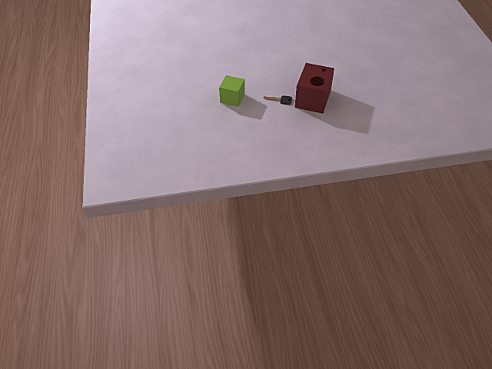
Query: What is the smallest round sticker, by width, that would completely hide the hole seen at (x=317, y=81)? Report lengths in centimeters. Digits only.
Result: 2.6
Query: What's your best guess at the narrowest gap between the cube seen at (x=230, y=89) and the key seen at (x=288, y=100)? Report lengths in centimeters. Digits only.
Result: 3.5
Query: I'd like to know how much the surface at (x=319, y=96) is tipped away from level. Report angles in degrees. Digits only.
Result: 90
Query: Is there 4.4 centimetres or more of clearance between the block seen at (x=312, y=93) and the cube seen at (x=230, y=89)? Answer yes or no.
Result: Yes.
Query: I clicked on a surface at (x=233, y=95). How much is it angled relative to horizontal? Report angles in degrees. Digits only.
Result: 90
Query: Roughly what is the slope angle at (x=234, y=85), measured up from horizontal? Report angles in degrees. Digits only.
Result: 0
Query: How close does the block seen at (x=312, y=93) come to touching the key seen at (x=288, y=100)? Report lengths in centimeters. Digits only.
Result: 0.9
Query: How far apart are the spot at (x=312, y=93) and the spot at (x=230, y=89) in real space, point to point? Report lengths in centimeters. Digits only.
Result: 14.2
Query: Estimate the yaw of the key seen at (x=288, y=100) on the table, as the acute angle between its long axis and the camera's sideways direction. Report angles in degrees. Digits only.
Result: 12
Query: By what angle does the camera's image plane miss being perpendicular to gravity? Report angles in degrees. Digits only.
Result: 39
